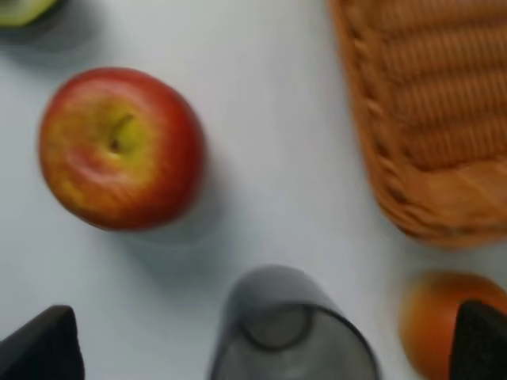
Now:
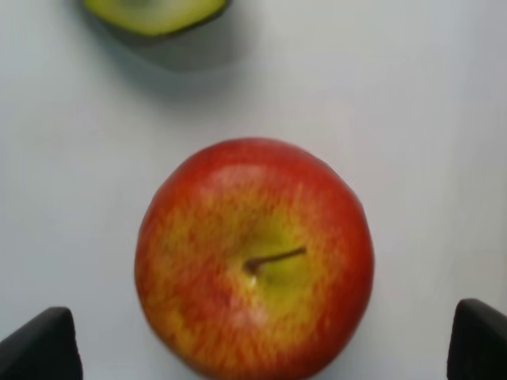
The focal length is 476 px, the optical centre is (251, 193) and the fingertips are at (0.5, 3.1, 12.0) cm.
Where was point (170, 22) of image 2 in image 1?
[31, 14]
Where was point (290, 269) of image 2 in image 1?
[134, 137]
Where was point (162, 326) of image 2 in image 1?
[61, 193]
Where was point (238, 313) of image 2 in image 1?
[108, 174]
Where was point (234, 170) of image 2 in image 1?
[83, 85]
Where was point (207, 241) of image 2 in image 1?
[75, 132]
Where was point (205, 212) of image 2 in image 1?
[70, 114]
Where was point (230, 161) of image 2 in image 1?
[81, 81]
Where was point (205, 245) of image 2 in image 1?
[75, 135]
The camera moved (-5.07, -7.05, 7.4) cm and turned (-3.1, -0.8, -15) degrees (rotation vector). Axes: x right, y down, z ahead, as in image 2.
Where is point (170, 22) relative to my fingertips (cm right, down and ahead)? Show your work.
In image 1: (31, 14)
Lens distortion: small
With the camera's turn undone = (31, 14) rotated by (3.1, 0.8, 15) degrees = (92, -66)
Parallax in y = -66 − 22 = -88 px
Pixels from centre = -66 − 193 = -259 px
Depth = (focal length × move down − pixels from centre × move ahead) ÷ parallax = (476 × (-7.05) − (-259) × 7.4) ÷ (-88) = (-3355.8 − (-1916.6)) ÷ (-88) = -1439.2 ÷ (-88) = 16.4 cm
Right of the camera = (x − centre x) × depth ÷ focal length = (170 − 251) × 16.4 ÷ 476 = -2.8 cm
Down from the camera = (y − centre y) × depth ÷ focal length = (22 − 193) × 16.4 ÷ 476 = -5.9 cm
From the fingertips = (right, down, depth) − fingertips = (-2.8, -5.9, 16.4) − (0.5, 3.1, 12.0) = (-3.3, -9.0, 4.4) cm
Between the fingers? no
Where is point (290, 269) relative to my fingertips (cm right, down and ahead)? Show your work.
In image 1: (134, 137)
Lens distortion: small
With the camera's turn undone = (134, 137) rotated by (3.1, 0.8, 15) degrees = (162, 83)
Parallax in y = 83 − 269 = -186 px
Pixels from centre = 83 − 193 = -110 px
Depth = (focal length × move down − pixels from centre × move ahead) ÷ parallax = (476 × (-7.05) − (-110) × 7.4) ÷ (-186) = (-3355.8 − (-814)) ÷ (-186) = -2541.8 ÷ (-186) = 13.7 cm
Right of the camera = (x − centre x) × depth ÷ focal length = (290 − 251) × 13.7 ÷ 476 = 1.1 cm
Down from the camera = (y − centre y) × depth ÷ focal length = (269 − 193) × 13.7 ÷ 476 = 2.2 cm
From the fingertips = (right, down, depth) − fingertips = (1.1, 2.2, 13.7) − (0.5, 3.1, 12.0) = (0.6, -0.9, 1.7) cm
Between the fingers? no
